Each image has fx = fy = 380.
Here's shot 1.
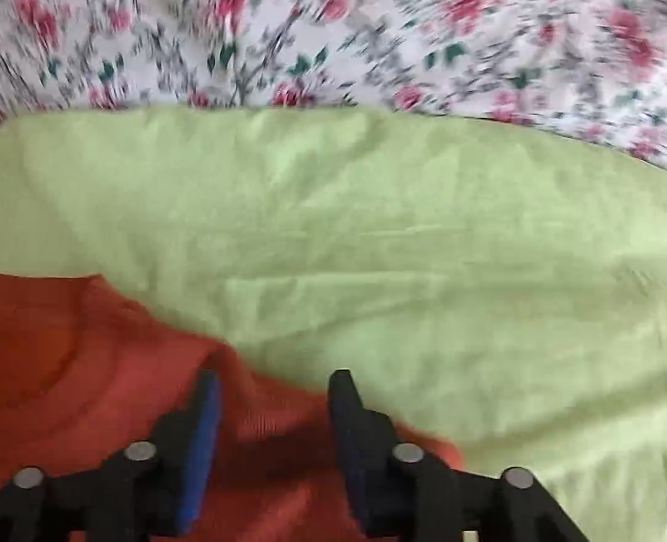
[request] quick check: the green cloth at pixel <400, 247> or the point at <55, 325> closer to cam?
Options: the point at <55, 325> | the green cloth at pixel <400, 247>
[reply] the point at <55, 325>
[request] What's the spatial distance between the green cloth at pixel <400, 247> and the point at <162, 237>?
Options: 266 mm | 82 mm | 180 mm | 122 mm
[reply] 122 mm
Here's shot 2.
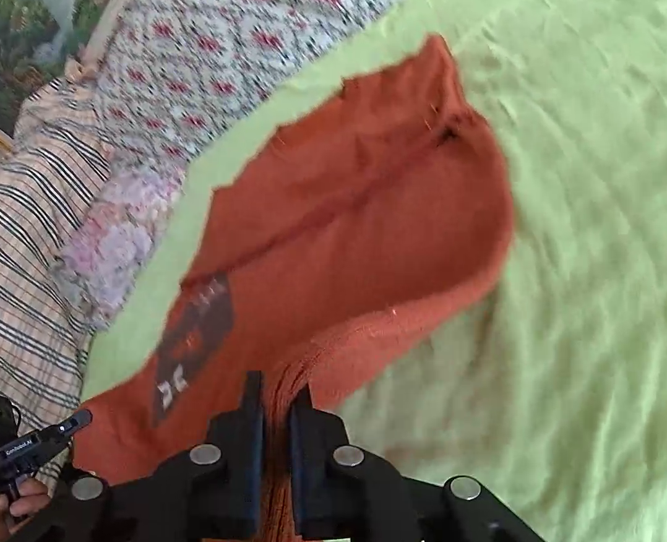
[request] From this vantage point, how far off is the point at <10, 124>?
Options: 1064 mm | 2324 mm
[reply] 1064 mm
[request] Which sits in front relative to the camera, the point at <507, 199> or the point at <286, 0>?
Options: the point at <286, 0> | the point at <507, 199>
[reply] the point at <507, 199>
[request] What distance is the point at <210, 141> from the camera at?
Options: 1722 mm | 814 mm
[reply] 814 mm
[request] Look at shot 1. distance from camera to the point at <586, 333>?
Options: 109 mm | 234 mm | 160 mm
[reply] 160 mm
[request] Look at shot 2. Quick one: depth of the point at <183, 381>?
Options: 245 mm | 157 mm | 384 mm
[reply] 384 mm
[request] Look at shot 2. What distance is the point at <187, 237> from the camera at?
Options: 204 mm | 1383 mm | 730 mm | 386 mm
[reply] 730 mm
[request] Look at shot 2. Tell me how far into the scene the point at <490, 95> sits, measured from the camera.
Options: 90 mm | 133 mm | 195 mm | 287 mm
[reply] 287 mm
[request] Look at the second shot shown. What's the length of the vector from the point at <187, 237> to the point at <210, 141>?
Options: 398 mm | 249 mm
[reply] 249 mm
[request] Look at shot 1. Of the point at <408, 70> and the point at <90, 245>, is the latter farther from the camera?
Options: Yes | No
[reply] No
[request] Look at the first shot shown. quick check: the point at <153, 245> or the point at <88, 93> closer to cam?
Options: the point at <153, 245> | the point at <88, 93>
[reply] the point at <153, 245>
